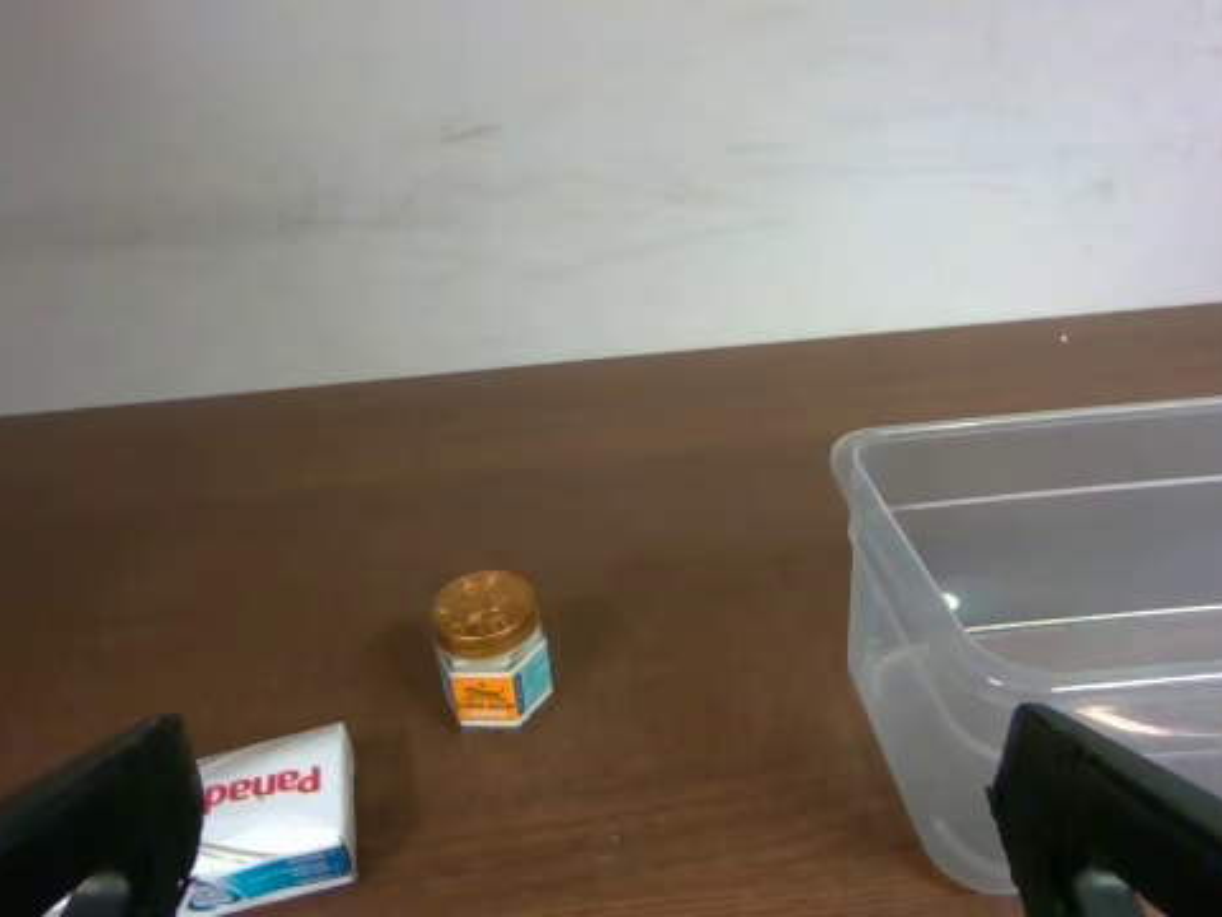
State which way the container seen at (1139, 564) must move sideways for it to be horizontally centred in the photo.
left

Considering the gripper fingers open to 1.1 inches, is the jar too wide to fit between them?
yep

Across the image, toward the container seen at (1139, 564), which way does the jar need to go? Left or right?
right

